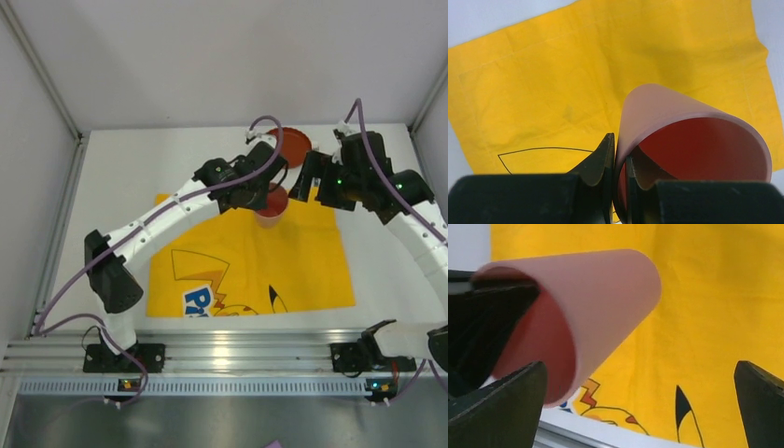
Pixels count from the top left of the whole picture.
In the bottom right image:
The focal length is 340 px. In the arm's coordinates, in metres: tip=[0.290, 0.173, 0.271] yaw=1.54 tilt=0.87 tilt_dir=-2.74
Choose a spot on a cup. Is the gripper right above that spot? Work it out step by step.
Cup: at (580, 313)
Going straight down, the gripper lands at: (741, 318)
Gap right in the picture ≈ -0.039 m
Gap up in the picture ≈ 0.021 m
Picture right, in the arm's axes = (cos(yaw), sin(yaw)) = (cos(1.54), sin(1.54)) = (0.031, 1.000)
Picture up, in the arm's axes = (-sin(yaw), cos(yaw)) = (-1.000, 0.031)
Move = gap right × picture right + gap up × picture up = -0.039 × (0.031, 1.000) + 0.021 × (-1.000, 0.031) = (-0.022, -0.038) m
Target = tip + move = (0.290, 0.173) + (-0.022, -0.038) = (0.268, 0.135) m
Distance to move = √((-0.022)² + (-0.038)²) = 0.044 m
Lined up (within 0.02 m)? 0.044 ≥ 0.02, so no
